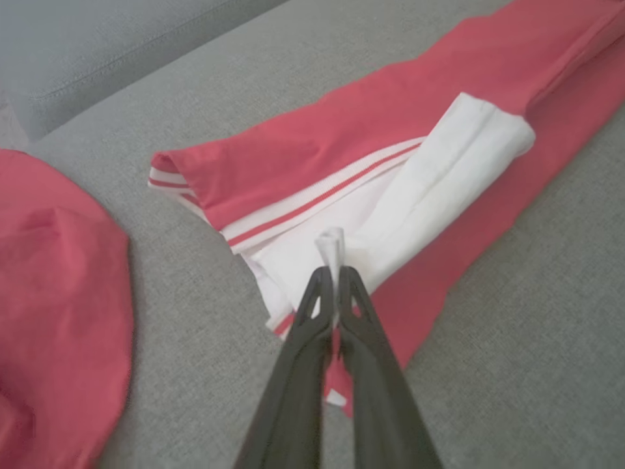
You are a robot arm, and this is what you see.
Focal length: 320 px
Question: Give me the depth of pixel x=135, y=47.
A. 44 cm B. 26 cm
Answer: A

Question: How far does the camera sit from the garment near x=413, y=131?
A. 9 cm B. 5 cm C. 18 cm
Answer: C

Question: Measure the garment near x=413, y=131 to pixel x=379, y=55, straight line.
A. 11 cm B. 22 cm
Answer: A

